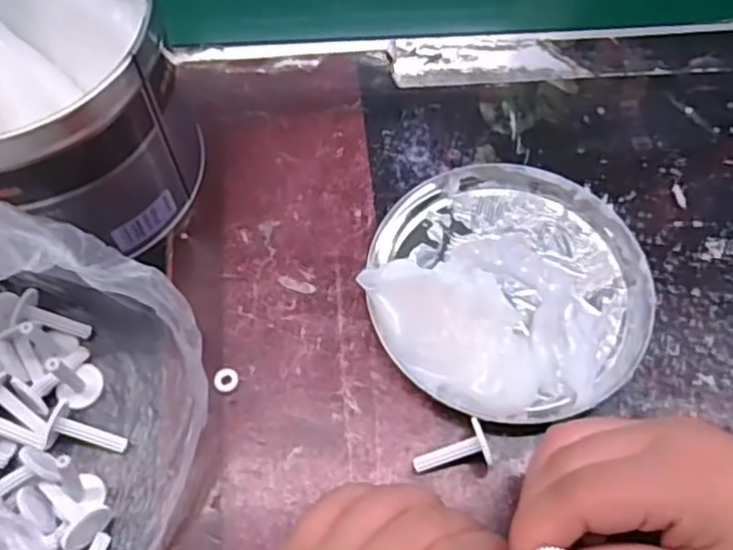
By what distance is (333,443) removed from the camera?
11.62 inches

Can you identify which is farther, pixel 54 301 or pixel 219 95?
pixel 219 95

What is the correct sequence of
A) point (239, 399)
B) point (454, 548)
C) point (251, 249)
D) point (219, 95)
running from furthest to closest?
point (219, 95), point (251, 249), point (239, 399), point (454, 548)

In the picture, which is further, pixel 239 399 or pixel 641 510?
pixel 239 399

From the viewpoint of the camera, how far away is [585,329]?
0.317 m

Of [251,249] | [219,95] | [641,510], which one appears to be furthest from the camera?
[219,95]

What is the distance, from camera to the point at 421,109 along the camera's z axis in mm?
379

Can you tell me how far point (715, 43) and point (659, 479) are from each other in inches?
11.72

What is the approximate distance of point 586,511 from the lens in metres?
0.211

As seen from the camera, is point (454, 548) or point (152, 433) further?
point (152, 433)

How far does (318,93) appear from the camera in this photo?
38.3cm

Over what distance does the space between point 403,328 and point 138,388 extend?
0.119 m

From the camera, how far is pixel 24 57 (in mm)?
316

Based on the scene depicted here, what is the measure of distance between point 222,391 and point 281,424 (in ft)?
0.098

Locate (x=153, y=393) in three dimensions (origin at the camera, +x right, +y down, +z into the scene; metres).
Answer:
(-0.092, 0.052, 0.300)

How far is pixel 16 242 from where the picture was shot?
0.254 meters

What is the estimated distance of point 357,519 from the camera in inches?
9.72

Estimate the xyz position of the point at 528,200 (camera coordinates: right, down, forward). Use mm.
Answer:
(82, -38, 350)

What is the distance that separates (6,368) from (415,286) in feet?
0.585

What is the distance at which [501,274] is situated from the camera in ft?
1.079

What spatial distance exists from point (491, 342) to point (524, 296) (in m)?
0.040

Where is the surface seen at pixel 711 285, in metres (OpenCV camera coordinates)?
(0.166, 0.005, 0.332)

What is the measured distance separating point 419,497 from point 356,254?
5.04 inches
